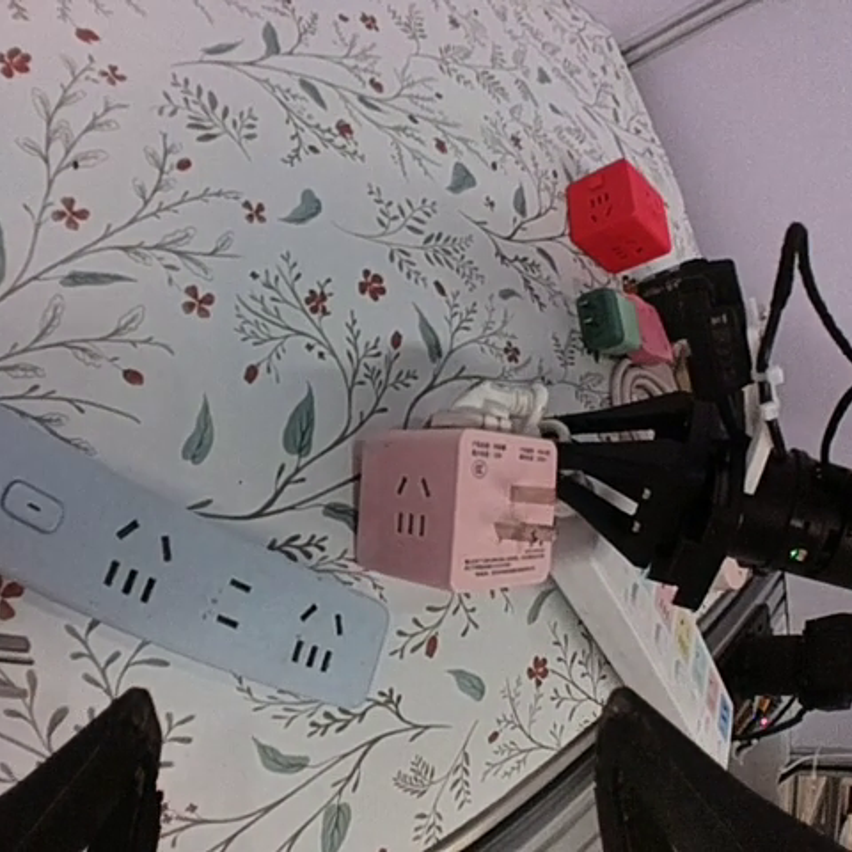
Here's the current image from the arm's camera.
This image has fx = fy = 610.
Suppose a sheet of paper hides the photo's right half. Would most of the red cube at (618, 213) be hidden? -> yes
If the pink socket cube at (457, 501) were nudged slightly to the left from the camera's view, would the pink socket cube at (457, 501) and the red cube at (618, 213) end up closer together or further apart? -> further apart
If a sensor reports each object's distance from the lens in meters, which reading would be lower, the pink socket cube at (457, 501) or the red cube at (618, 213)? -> the pink socket cube
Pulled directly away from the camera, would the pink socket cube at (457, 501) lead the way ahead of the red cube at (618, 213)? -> no
